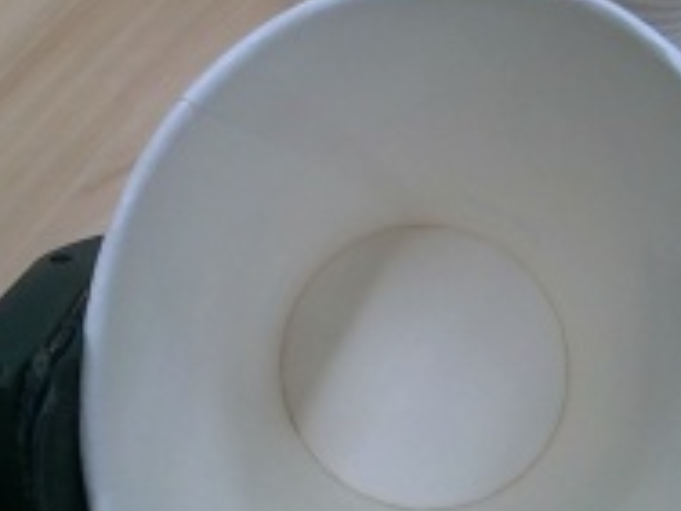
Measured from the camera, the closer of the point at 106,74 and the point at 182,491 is the point at 182,491.
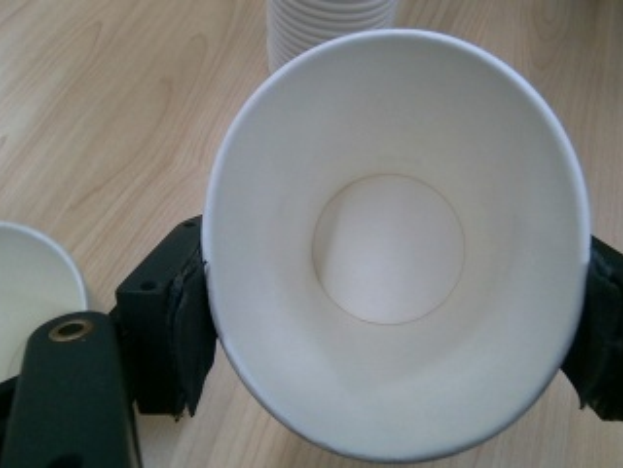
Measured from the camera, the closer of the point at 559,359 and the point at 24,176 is the point at 559,359.
